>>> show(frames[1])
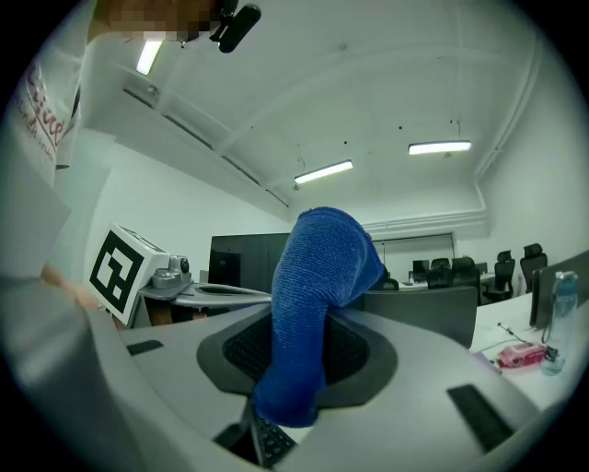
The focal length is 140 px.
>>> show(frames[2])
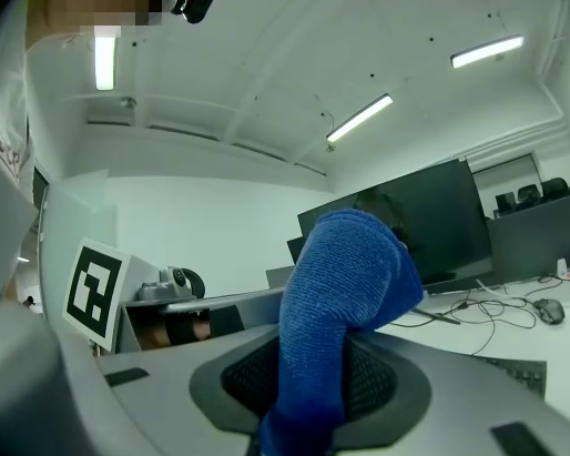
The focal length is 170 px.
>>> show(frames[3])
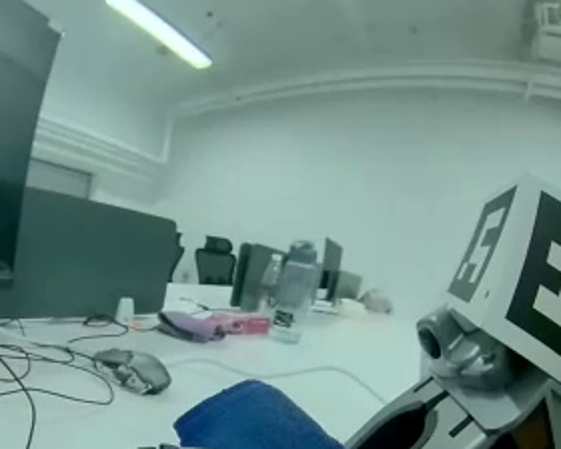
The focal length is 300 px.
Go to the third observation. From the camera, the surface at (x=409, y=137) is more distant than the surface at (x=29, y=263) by 9ft.
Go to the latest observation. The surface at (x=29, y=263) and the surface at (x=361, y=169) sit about 10ft from each other.
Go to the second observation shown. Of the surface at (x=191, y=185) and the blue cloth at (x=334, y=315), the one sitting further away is the surface at (x=191, y=185).
